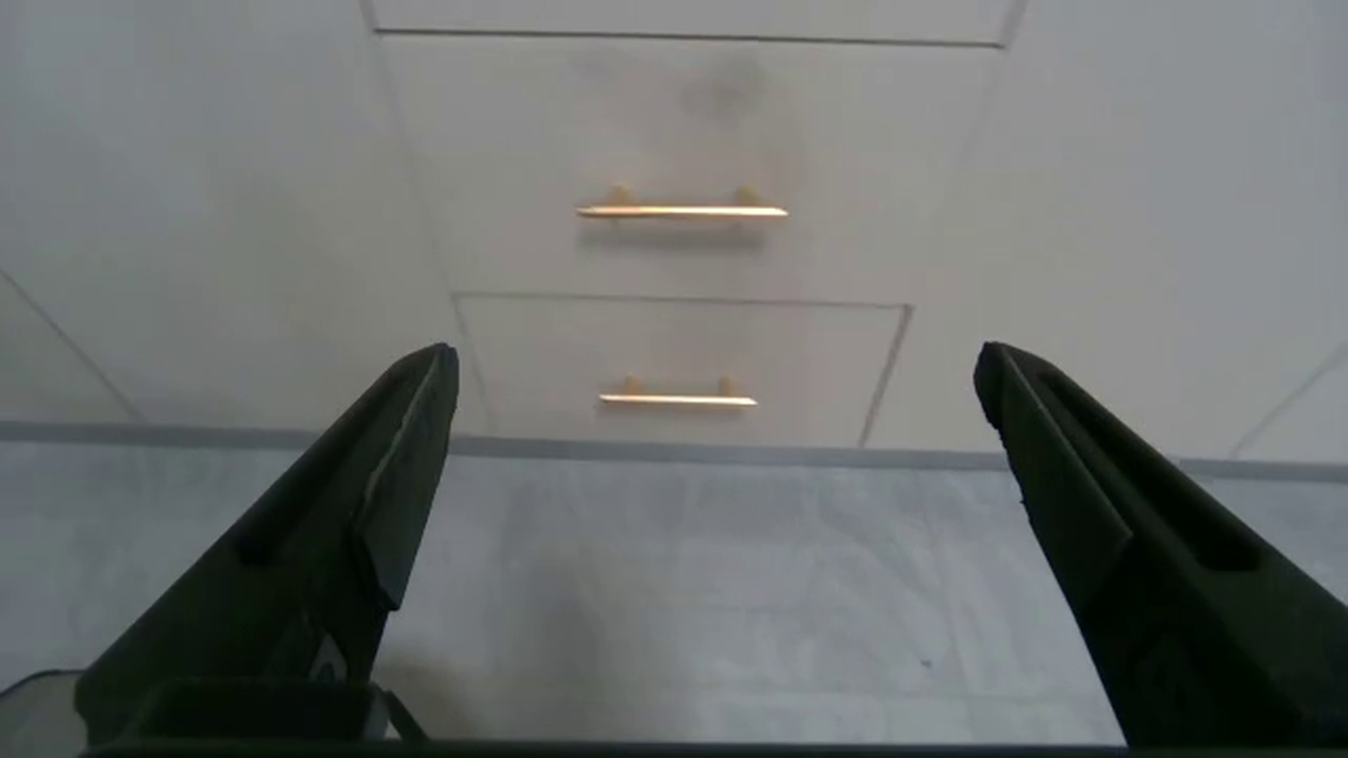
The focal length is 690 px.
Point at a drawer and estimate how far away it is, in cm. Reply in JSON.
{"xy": [797, 354], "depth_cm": 61.1}
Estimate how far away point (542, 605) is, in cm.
70.2
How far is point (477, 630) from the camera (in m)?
0.691
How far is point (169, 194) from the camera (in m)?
0.504
